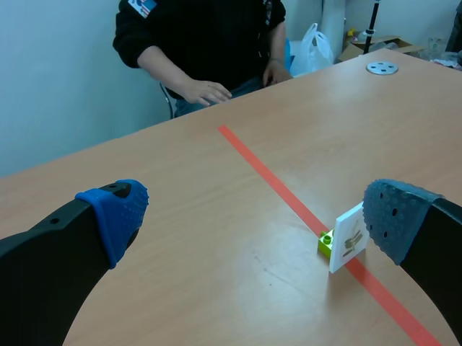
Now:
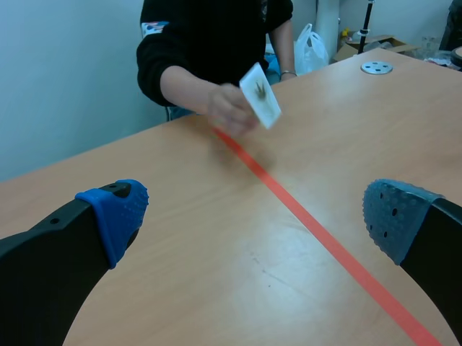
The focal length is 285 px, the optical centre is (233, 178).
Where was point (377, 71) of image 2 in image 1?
[382, 71]
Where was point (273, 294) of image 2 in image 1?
[273, 293]
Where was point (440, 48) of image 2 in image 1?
[447, 49]
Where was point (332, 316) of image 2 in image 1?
[332, 315]
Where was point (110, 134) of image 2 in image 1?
[113, 131]
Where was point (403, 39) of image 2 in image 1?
[409, 40]
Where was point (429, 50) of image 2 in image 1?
[435, 51]
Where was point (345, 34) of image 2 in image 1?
[350, 34]
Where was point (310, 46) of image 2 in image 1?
[315, 45]
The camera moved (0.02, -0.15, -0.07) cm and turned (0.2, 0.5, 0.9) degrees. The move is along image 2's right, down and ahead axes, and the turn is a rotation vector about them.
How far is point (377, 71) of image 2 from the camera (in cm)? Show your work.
Match in image 1: (382, 71)
Lens distortion: small
With the camera's turn undone = (382, 71) rotated by (-0.2, -0.5, -0.9) degrees = (377, 70)
Disparity in y = 70 − 71 = -1 px, too small to triangulate
Depth ≈ 73.8 cm
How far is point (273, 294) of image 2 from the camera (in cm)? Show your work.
Match in image 1: (273, 293)
Lens distortion: small
With the camera's turn undone = (273, 293) rotated by (-0.2, -0.5, -0.9) degrees = (272, 293)
Disparity in x = 272 − 273 = -1 px, too small to triangulate
Depth ≈ 33.7 cm
